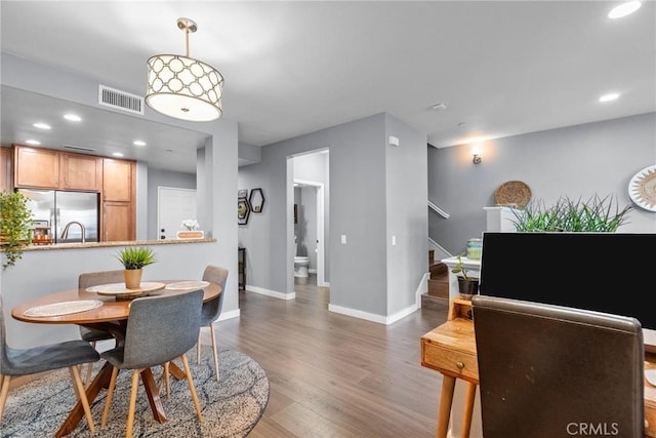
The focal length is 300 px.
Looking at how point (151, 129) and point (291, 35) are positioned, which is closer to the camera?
point (291, 35)

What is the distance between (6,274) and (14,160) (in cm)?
301

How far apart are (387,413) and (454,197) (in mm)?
4597

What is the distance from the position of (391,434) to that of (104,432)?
167cm

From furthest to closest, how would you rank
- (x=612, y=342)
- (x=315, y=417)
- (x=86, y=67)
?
(x=86, y=67), (x=315, y=417), (x=612, y=342)

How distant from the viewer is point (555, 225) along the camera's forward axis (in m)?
1.78

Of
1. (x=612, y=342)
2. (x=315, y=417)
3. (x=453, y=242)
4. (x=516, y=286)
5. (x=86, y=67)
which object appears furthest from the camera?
(x=453, y=242)

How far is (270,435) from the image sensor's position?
1.75 m

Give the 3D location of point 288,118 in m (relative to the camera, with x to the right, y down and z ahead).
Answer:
(-0.52, -1.33, 3.99)

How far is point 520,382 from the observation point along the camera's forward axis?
95cm

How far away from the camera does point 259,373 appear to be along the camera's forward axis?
2.46 m

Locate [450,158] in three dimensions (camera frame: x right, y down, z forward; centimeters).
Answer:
(234, -116, 577)

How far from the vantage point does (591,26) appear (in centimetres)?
216

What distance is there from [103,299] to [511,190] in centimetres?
560

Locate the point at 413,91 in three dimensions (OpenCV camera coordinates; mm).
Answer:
(920, -1366, 3238)

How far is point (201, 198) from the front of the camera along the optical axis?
451 centimetres

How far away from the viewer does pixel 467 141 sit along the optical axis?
538 cm

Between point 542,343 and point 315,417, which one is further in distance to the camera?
point 315,417

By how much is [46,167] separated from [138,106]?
267 centimetres

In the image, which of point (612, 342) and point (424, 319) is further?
point (424, 319)

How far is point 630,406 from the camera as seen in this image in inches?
31.4

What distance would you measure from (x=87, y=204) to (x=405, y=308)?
206 inches

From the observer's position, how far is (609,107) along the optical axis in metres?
3.80
